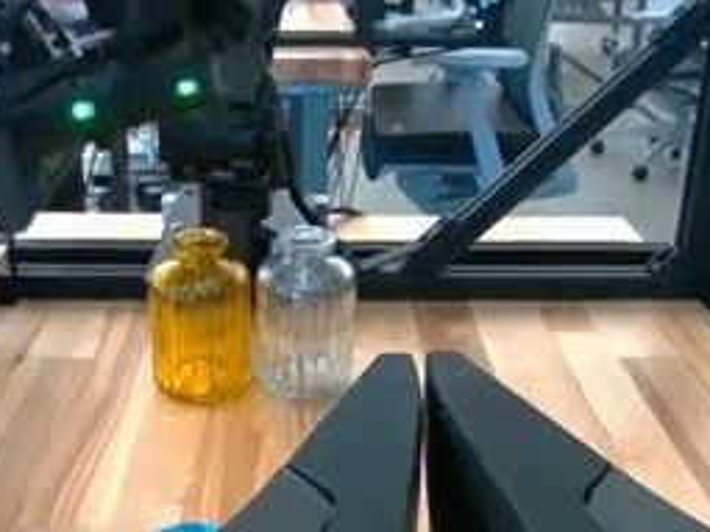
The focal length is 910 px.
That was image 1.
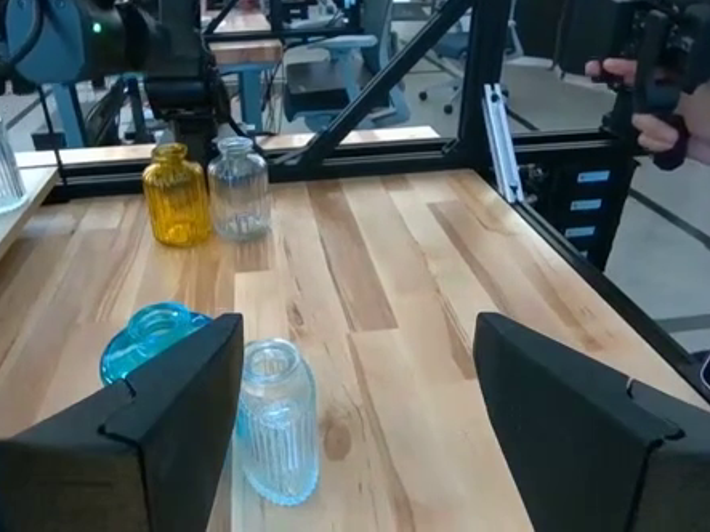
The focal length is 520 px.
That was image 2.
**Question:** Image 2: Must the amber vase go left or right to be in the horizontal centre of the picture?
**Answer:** Right.

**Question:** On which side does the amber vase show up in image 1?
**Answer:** Left.

